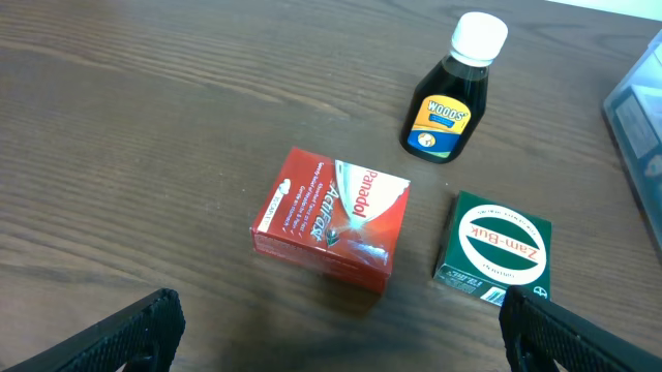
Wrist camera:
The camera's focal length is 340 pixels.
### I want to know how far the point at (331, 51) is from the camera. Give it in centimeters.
Around 36.9 centimeters.

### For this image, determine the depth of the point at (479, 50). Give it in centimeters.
Maybe 20.5 centimeters.

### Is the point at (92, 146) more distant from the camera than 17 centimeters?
yes

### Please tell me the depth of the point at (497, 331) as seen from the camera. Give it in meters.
Close to 0.085 meters.

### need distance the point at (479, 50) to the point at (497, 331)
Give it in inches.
~7.0 inches

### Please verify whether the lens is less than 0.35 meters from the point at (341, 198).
yes

